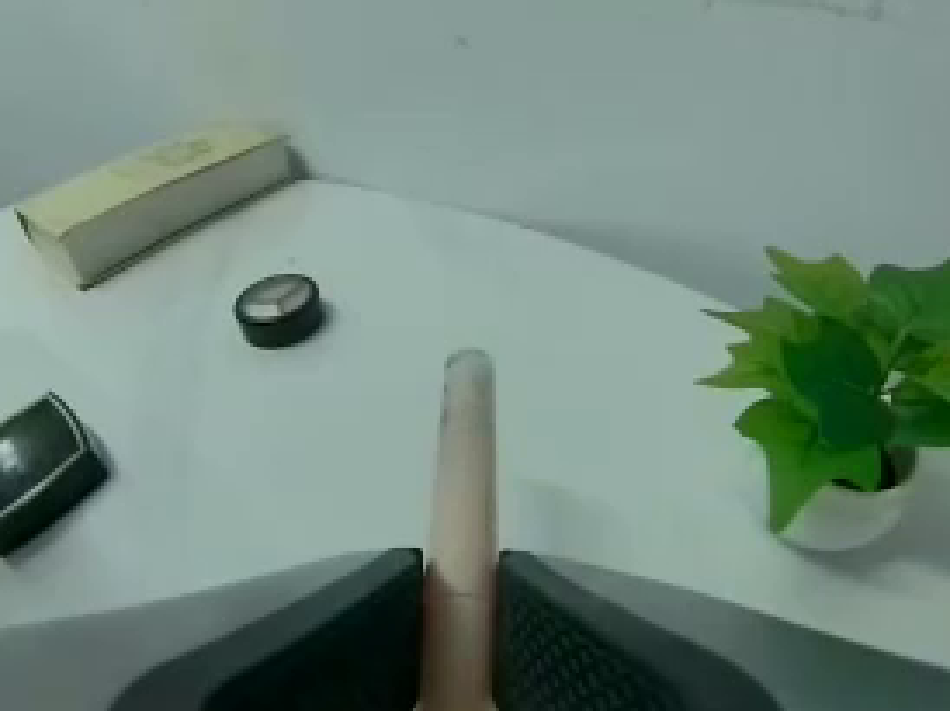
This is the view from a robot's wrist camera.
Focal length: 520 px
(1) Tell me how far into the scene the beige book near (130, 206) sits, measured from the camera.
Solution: 35.5 centimetres
